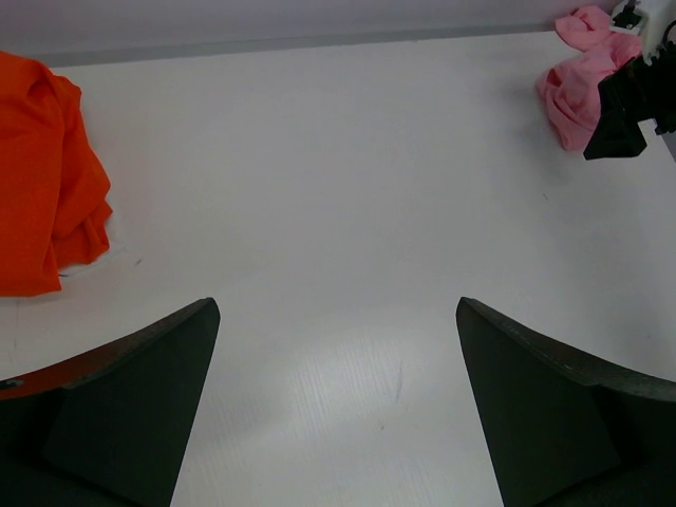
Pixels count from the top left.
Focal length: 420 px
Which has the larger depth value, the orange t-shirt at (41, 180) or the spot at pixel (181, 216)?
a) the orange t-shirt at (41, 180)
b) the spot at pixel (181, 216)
b) the spot at pixel (181, 216)
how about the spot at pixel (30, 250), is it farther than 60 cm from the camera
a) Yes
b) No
b) No
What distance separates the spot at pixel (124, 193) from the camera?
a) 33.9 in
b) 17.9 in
b) 17.9 in
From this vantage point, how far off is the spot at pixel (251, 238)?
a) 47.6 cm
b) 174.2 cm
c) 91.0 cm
a) 47.6 cm
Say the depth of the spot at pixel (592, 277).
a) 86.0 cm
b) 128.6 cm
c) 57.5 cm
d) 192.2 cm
c) 57.5 cm
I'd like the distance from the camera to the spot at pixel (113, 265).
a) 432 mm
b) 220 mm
a) 432 mm
